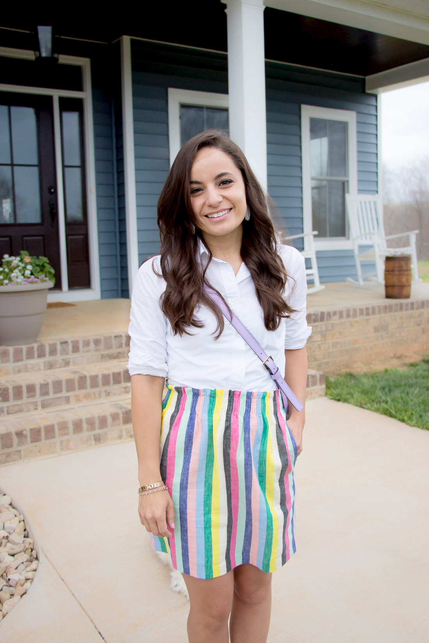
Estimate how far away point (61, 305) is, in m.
5.221
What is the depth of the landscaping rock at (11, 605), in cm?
168.2
